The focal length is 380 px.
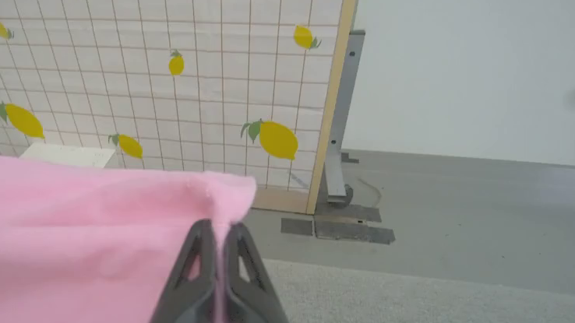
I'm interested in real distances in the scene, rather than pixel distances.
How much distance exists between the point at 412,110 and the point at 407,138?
7.9 cm

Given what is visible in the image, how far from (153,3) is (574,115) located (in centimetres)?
91.9

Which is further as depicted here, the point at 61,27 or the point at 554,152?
the point at 554,152

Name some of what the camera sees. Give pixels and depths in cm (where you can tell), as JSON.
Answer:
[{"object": "metal post", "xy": [341, 118]}, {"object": "lemon-print wall panel", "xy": [96, 33], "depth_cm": 69.8}]

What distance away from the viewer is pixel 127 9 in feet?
2.211

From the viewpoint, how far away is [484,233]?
0.946m

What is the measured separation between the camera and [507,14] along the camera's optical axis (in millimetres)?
852

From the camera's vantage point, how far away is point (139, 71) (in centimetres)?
74.0

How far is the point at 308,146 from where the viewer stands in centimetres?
82.5

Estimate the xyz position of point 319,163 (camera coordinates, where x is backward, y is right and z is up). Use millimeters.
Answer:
(-845, 64, -5)

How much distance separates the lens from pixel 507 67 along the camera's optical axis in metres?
0.914

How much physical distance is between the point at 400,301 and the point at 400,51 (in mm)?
663

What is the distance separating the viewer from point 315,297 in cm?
34.0

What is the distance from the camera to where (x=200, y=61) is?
0.728 meters

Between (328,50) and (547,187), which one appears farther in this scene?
(547,187)

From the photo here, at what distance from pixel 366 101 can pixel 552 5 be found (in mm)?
367

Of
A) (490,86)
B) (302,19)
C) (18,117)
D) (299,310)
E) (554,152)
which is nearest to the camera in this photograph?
(299,310)

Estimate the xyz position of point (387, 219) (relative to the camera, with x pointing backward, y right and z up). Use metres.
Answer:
(-0.956, 0.228, -0.139)
